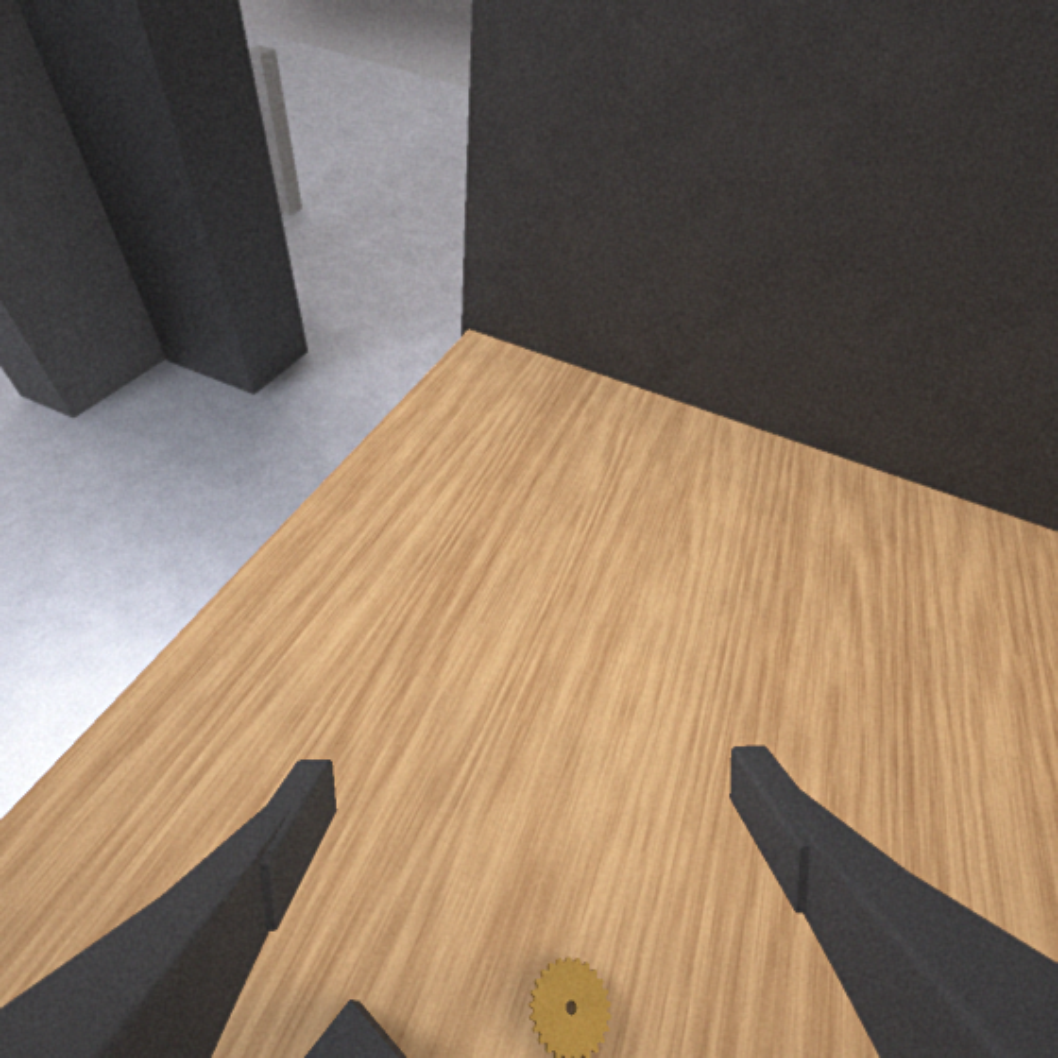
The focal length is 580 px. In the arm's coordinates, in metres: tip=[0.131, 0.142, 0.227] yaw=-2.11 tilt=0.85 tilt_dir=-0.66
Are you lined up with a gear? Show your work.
Gear: pixel (554, 1015)
Spot straight below the gripper: (475, 919)
Error right in the image ≈ 0.046 m
Error up in the image ≈ -0.047 m
Image right, in the arm's axes = (cos(yaw), sin(yaw)) = (cos(-2.11), sin(-2.11)) = (-0.513, -0.858)
Image up, in the arm's axes = (-sin(yaw), cos(yaw)) = (0.858, -0.513)
Move = error right × image right + error up × image up = 0.046 × (-0.513, -0.858) + (-0.047) × (0.858, -0.513) = (-0.064, -0.015) m
New position = tip + move = (0.131, 0.142) + (-0.064, -0.015) = (0.067, 0.127) m
Length of the move = √((-0.064)² + (-0.015)²) = 0.066 m
Lined up (within 0.02 m)? 0.066 ≥ 0.02, so no
